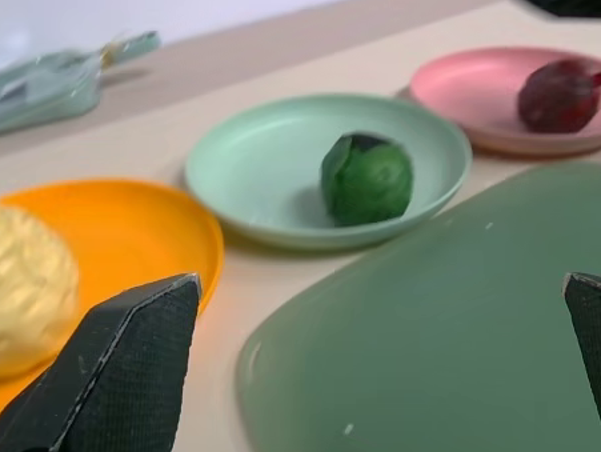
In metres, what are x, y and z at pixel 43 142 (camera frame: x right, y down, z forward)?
(-0.224, -0.073, 0.476)

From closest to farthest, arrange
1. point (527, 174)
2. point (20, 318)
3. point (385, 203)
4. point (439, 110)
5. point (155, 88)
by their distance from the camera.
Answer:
point (20, 318) → point (385, 203) → point (527, 174) → point (439, 110) → point (155, 88)

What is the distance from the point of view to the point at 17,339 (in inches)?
9.26

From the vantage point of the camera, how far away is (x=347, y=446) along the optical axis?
203 millimetres

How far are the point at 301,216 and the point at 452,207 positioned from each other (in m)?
0.097

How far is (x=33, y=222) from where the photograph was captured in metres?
0.250

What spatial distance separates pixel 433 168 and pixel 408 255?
0.090m

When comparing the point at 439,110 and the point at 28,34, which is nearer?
the point at 439,110

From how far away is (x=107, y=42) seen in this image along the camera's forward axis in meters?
0.646

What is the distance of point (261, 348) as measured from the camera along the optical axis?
25.0cm

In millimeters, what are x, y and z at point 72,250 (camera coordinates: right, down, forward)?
(-138, 15, 328)

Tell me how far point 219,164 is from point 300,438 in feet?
0.748

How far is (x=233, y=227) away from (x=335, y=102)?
0.173 meters

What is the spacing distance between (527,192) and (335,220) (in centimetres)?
13.3

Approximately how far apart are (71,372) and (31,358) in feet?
0.680

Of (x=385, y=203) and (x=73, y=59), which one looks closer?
(x=385, y=203)

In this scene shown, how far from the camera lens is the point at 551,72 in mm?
379

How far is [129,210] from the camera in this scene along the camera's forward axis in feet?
1.151

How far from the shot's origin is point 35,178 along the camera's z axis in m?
0.419

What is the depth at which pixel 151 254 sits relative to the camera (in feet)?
1.040

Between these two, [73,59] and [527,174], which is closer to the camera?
[527,174]

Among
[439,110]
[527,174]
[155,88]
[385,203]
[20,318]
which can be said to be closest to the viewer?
[20,318]

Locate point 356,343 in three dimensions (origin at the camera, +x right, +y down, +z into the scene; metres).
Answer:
(0.026, 0.056, 0.247)
